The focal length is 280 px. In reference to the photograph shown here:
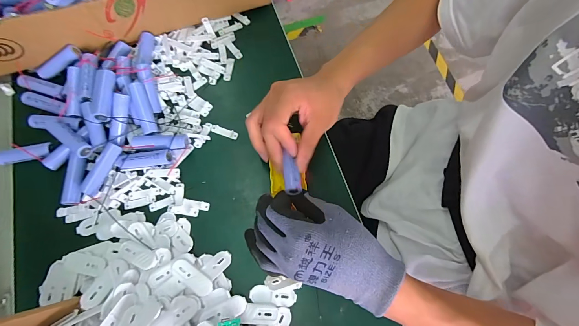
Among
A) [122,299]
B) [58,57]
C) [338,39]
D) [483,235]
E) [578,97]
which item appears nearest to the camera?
[578,97]

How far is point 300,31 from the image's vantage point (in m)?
1.340

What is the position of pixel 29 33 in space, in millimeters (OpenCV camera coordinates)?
(-314, -157, 340)

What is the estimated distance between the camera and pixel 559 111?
241 mm

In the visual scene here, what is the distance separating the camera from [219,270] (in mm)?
313

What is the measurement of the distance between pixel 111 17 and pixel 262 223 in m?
0.326

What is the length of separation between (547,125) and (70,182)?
500 mm

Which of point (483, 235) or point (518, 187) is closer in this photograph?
point (518, 187)

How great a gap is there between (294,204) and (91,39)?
351mm

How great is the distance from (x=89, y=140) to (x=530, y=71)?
18.43 inches

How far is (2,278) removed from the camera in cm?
31.4

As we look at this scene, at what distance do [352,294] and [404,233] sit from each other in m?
0.186

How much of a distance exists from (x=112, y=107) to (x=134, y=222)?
141 mm

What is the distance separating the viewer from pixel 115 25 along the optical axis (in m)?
0.372

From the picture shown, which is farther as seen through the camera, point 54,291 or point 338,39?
point 338,39

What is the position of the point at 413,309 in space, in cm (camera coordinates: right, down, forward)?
(11.4, 13.4, 25.9)

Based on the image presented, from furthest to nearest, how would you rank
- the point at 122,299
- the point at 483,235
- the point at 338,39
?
the point at 338,39 → the point at 483,235 → the point at 122,299

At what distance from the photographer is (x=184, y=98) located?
0.384 meters

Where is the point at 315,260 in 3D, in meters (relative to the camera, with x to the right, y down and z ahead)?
(0.023, 0.085, 0.247)

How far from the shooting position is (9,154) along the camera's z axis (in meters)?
0.344

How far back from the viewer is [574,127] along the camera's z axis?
0.236 m

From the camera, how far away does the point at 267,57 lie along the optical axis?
1.374 ft

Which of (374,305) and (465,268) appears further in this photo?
(465,268)
